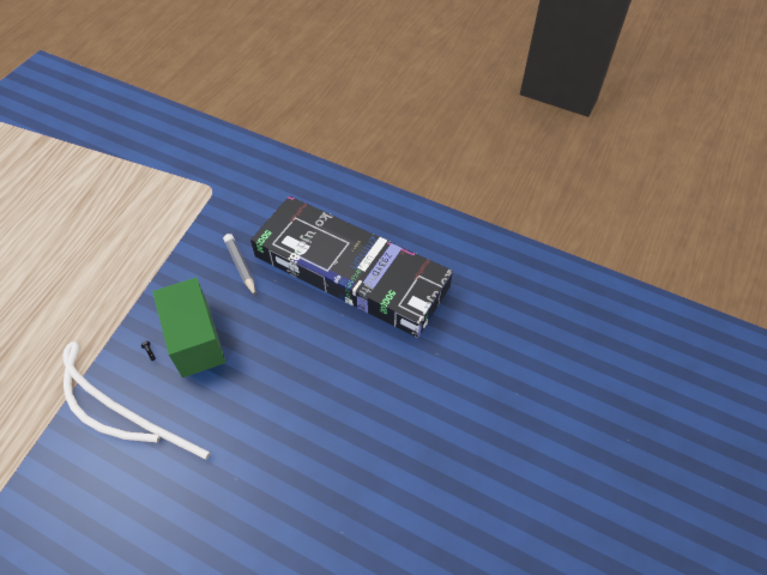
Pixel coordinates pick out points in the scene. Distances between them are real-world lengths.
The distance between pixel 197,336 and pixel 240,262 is 117 mm.
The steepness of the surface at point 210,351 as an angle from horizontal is 90°.
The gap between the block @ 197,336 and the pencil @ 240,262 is 41 mm.
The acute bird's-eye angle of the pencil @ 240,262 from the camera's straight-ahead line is 26°.
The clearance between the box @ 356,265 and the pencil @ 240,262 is 12 mm.
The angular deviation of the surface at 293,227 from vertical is 90°.
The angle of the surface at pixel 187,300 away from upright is 90°.
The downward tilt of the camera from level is 56°.
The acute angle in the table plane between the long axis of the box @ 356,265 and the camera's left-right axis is 30°.
